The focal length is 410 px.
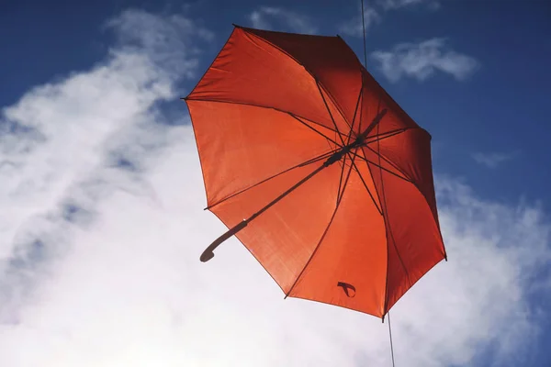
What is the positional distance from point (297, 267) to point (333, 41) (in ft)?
9.91

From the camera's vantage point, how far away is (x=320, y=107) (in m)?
5.44

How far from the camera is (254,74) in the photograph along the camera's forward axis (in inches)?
215

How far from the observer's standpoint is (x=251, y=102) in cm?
557

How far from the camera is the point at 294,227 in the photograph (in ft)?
18.5

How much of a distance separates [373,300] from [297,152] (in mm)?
2270

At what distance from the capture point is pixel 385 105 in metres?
5.27

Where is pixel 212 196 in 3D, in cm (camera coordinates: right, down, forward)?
(-86, 18, 560)

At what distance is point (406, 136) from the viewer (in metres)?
5.38

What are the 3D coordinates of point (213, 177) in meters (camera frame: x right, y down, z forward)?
(-0.86, -0.08, 5.66)

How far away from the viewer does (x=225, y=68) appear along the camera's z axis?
17.9 ft

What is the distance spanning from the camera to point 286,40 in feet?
17.0

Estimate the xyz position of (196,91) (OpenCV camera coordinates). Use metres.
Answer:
(-1.07, -1.24, 5.50)

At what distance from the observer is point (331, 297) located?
5.58m

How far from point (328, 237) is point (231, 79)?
2511 millimetres

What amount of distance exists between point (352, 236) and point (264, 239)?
1.21m

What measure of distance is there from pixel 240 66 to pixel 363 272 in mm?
3221

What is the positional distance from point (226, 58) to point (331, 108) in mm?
1544
